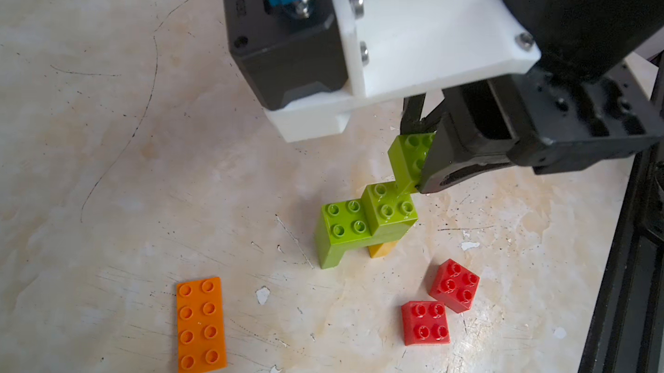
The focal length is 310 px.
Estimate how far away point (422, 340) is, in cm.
24.9
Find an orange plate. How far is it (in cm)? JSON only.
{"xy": [201, 327], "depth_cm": 23.2}
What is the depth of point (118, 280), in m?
0.244
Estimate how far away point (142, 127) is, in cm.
30.1
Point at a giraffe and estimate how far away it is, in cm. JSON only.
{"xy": [365, 223], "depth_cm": 23.5}
